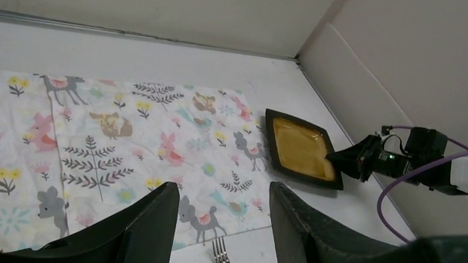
The fork at pixel (222, 261) — depth? Answer in a sentence.
=> It's roughly 47.1 centimetres from the lens.
sideways offset the fork at pixel (222, 261) vs gripper
Tell me briefly.
=> 1.2 centimetres to the left, approximately.
